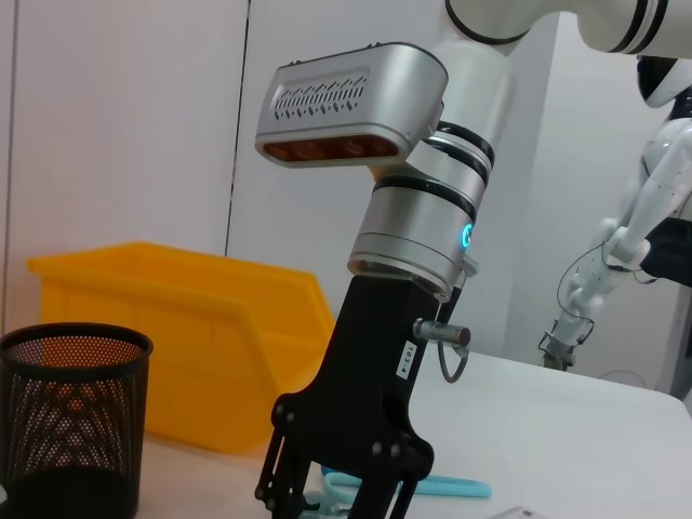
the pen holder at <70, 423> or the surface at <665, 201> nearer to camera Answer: the pen holder at <70, 423>
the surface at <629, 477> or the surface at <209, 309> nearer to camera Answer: the surface at <209, 309>
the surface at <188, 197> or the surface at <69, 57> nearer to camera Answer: the surface at <69, 57>
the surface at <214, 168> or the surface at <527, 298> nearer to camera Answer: the surface at <214, 168>
